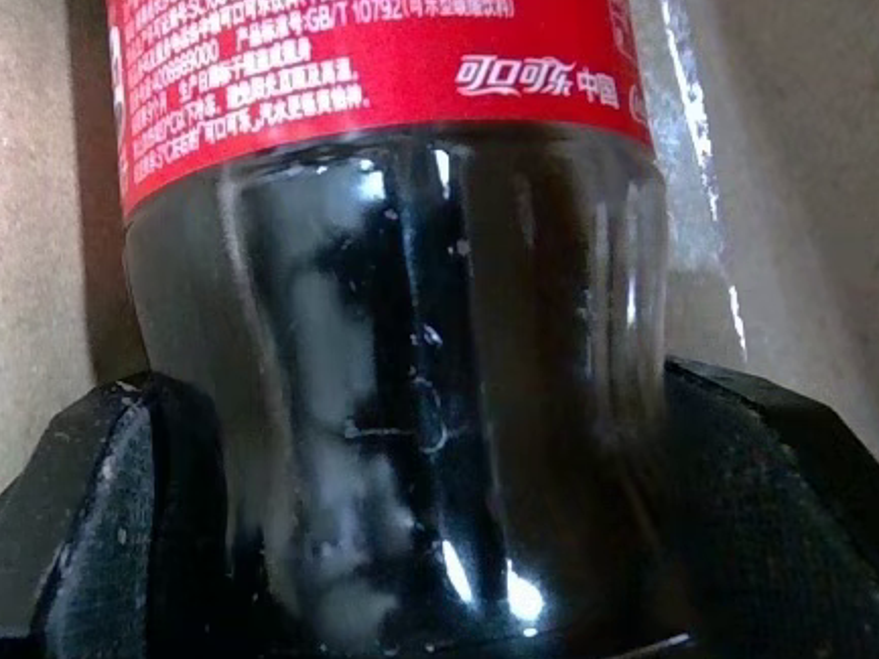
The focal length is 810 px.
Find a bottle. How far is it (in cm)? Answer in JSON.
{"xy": [392, 191], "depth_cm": 7.6}
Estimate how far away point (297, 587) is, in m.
0.075
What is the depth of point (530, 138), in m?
0.078
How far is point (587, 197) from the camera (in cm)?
8.1
